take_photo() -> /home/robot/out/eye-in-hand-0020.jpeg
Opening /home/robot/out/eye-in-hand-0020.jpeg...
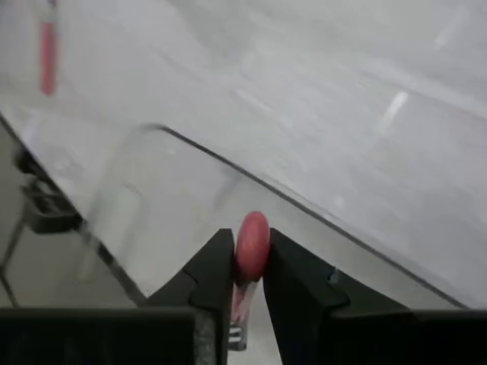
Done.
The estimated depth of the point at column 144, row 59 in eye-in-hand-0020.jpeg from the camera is 34cm.
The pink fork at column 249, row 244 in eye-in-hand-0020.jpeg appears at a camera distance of 9cm.
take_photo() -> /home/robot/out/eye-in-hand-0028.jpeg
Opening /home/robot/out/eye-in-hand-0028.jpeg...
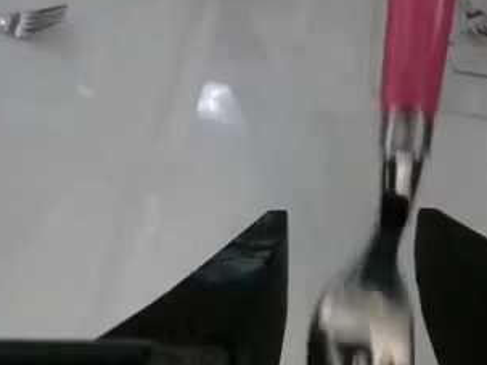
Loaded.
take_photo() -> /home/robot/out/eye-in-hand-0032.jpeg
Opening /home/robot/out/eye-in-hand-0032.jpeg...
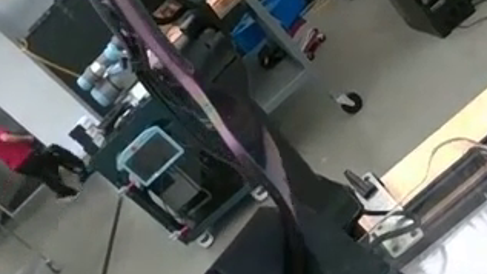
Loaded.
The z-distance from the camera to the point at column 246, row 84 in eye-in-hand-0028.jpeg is 45cm.
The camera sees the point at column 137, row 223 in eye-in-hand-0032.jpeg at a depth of 395cm.
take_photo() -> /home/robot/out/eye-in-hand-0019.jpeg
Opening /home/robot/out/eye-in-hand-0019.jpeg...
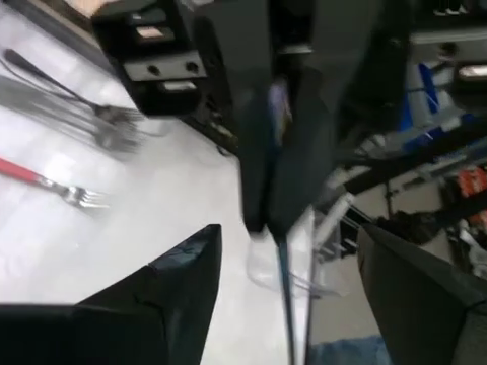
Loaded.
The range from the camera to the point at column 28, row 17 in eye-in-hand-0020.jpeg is 47cm.
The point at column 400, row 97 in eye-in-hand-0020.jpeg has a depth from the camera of 22cm.
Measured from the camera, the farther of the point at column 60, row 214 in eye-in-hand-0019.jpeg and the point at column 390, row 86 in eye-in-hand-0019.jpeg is the point at column 60, row 214 in eye-in-hand-0019.jpeg.
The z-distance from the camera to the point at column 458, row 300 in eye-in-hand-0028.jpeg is 8cm.
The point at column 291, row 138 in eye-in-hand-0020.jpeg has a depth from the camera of 25cm.
